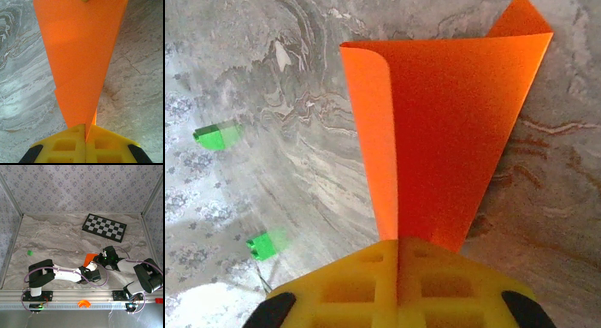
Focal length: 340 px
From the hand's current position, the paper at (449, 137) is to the right.
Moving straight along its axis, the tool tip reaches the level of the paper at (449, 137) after seven millimetres.
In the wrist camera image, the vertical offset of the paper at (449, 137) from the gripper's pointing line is thirty-three millimetres up.
